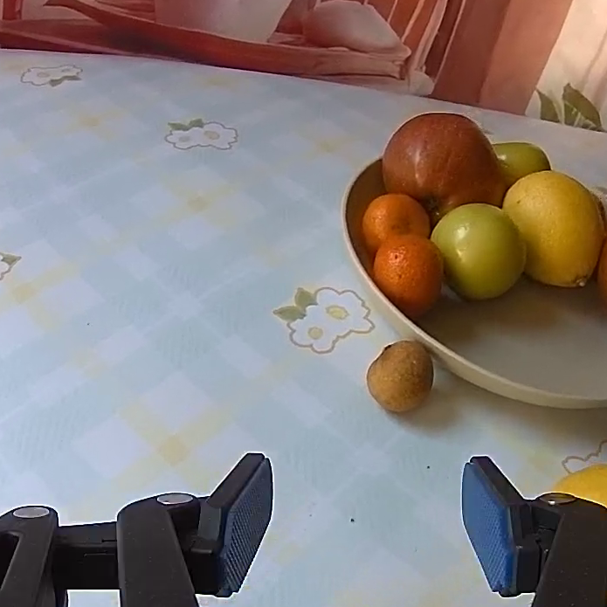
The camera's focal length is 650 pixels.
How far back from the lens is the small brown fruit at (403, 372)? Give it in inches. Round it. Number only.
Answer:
10
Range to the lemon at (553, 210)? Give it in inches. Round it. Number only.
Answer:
13
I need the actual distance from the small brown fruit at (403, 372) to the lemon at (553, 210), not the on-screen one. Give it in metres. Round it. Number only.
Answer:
0.13
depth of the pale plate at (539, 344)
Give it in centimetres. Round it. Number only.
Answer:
32
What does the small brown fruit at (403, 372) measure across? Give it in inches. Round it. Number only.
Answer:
1
